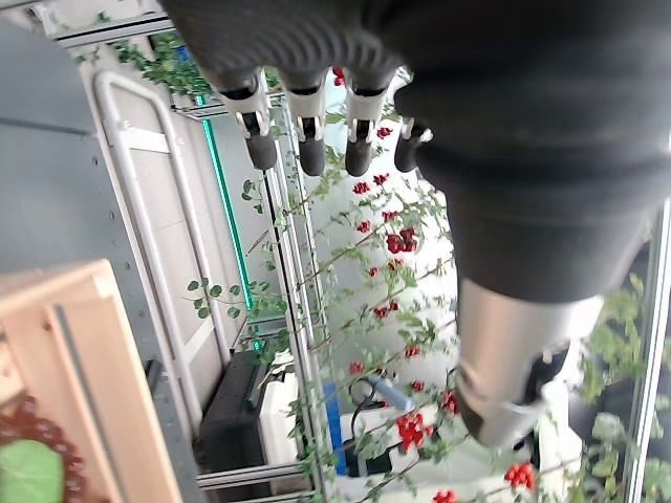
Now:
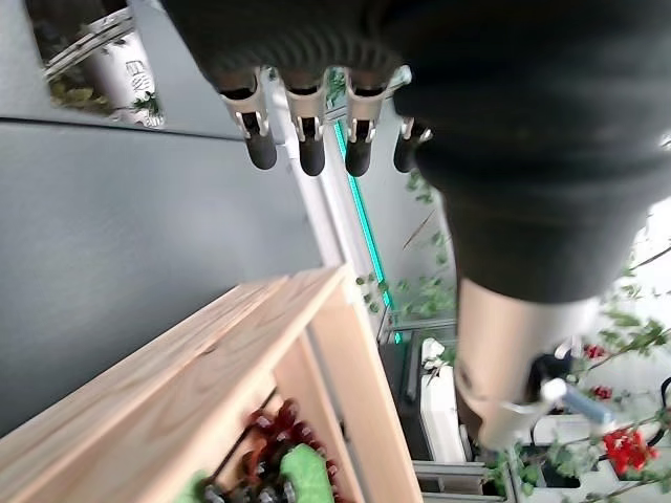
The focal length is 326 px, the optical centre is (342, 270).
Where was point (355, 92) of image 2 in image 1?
on the gripper
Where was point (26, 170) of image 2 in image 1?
out of view
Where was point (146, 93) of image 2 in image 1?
out of view
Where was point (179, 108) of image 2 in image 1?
out of view
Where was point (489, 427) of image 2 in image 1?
on the gripper
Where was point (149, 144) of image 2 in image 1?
out of view
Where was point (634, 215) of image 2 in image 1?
on the gripper
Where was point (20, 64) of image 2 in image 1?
out of view
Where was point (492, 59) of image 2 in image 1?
on the gripper
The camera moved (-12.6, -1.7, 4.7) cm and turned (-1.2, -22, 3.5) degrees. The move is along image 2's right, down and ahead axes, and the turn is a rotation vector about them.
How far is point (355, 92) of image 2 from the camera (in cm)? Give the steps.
Same point in image 1: it moves with the camera, so can't triangulate
Depth by eye ≈ 13.1 cm
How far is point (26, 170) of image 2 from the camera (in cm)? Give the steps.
Same point in image 1: out of view, so can't triangulate
Depth by eye ≈ 21.2 cm
